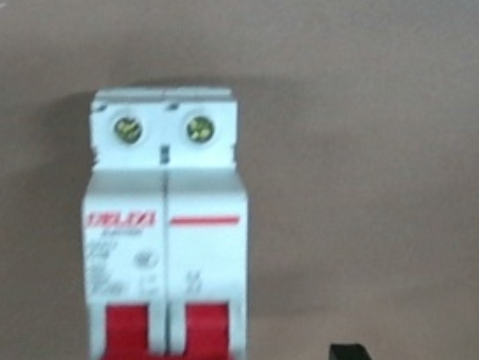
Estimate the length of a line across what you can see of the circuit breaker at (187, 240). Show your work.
Physical size ≈ 3.6 cm
Edges: (81, 240), (246, 240)
Size in pixels = 246 − 81 = 165 px
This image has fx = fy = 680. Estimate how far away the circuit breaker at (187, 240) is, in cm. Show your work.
Distance = focal length × physical size ÷ size in pixels = 680 × 3.6 ÷ 165 = 14.8 cm
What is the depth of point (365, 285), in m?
0.218
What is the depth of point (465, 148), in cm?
21.0
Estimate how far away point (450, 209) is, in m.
0.213
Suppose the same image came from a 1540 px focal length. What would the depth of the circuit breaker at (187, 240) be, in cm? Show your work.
Distance = focal length × physical size ÷ size in pixels = 1540 × 3.6 ÷ 165 = 33.6 cm
